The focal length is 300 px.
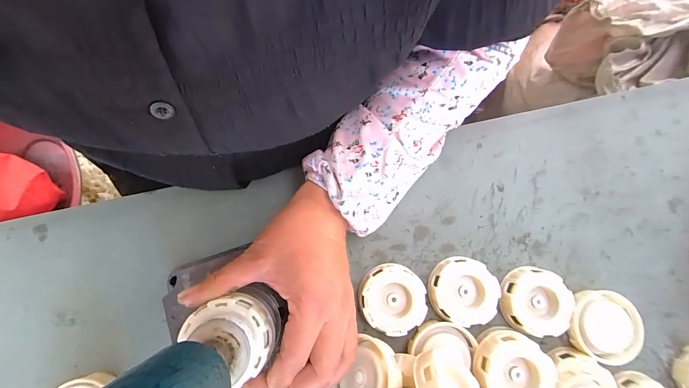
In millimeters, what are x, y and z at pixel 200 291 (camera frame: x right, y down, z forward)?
(-103, 70, 217)

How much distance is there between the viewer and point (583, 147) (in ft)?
1.099

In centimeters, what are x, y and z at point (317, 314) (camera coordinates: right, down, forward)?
(-1.9, 8.3, 20.9)

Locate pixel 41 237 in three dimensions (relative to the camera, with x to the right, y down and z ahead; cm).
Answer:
(-28.7, 4.1, 28.5)

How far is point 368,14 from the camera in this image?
0.160m

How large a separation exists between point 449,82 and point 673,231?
309 millimetres

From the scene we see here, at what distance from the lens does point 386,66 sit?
19.9 centimetres

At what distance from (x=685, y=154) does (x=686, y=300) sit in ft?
0.527

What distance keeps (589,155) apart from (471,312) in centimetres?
22.2

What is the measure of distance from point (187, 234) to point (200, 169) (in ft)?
0.263

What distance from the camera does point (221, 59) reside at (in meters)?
0.166

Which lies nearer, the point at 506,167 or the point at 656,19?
the point at 506,167

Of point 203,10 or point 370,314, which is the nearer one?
point 203,10

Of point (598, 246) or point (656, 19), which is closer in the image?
point (598, 246)

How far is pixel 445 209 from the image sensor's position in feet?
1.021

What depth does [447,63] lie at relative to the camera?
245mm

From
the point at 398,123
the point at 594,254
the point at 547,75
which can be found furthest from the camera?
the point at 547,75

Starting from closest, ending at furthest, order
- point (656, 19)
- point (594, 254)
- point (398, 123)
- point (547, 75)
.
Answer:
point (398, 123)
point (594, 254)
point (656, 19)
point (547, 75)

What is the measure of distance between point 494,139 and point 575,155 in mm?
95

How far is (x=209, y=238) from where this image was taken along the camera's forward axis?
0.307 metres

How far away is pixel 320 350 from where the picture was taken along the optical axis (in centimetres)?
21.5

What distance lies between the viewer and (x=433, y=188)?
0.313 m

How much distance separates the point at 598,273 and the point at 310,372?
1.007ft
